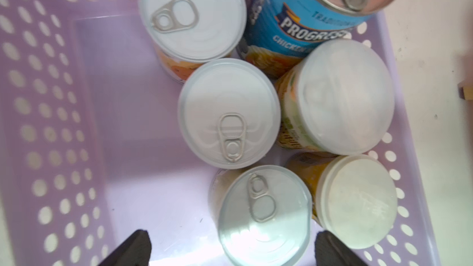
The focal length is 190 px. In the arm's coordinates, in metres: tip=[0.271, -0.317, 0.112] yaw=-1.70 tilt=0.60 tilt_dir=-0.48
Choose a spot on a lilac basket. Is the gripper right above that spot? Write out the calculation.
Lilac basket: at (100, 172)
Spot straight below the gripper: (218, 215)
Gap right in the picture ≈ -0.097 m
Gap up in the picture ≈ 0.025 m
Picture right, in the arm's axes = (cos(yaw), sin(yaw)) = (cos(-1.70), sin(-1.70)) = (-0.129, -0.992)
Picture up, in the arm's axes = (-sin(yaw), cos(yaw)) = (0.992, -0.129)
Move = gap right × picture right + gap up × picture up = -0.097 × (-0.129, -0.992) + 0.025 × (0.992, -0.129) = (0.037, 0.093) m
Target = tip + move = (0.271, -0.317) + (0.037, 0.093) = (0.308, -0.224) m
Distance to move = √(0.037² + 0.093²) = 0.100 m
Lined up (within 0.02 m)? 0.100 ≥ 0.02, so no
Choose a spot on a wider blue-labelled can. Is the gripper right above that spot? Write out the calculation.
Wider blue-labelled can: at (309, 4)
Spot straight below the gripper: (218, 215)
Gap right in the picture ≈ 0.043 m
Gap up in the picture ≈ 0.119 m
Picture right, in the arm's axes = (cos(yaw), sin(yaw)) = (cos(-1.70), sin(-1.70)) = (-0.129, -0.992)
Picture up, in the arm's axes = (-sin(yaw), cos(yaw)) = (0.992, -0.129)
Move = gap right × picture right + gap up × picture up = 0.043 × (-0.129, -0.992) + 0.119 × (0.992, -0.129) = (0.113, -0.058) m
Target = tip + move = (0.271, -0.317) + (0.113, -0.058) = (0.384, -0.375) m
Distance to move = √(0.113² + (-0.058)²) = 0.127 m
Lined up (within 0.02 m)? 0.127 ≥ 0.02, so no
